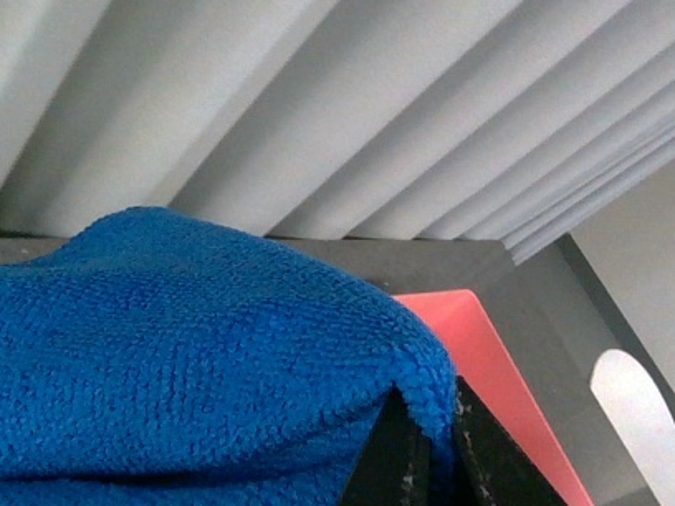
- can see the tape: 0.
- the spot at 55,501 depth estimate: 10.5 centimeters.
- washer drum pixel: Not in the image.
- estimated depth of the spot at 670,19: 75.2 centimeters.
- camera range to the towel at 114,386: 10.5 centimeters.
